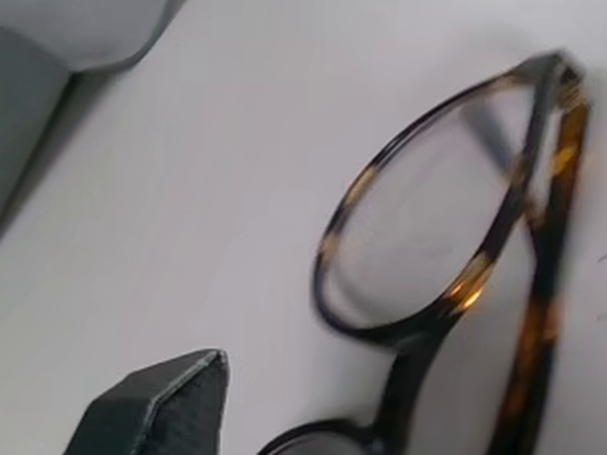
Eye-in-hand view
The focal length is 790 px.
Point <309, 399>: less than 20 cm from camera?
yes

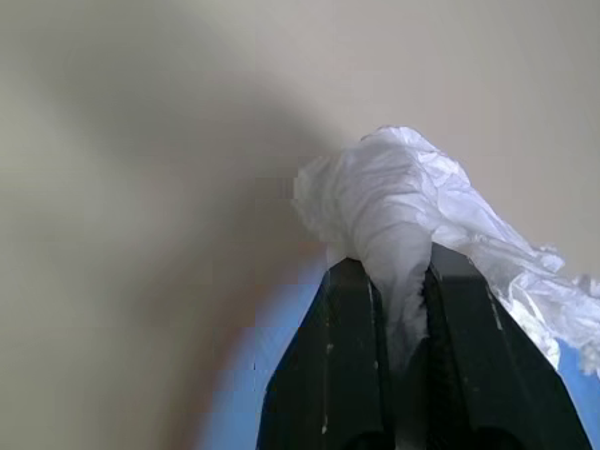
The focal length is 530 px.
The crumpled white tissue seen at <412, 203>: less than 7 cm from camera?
no

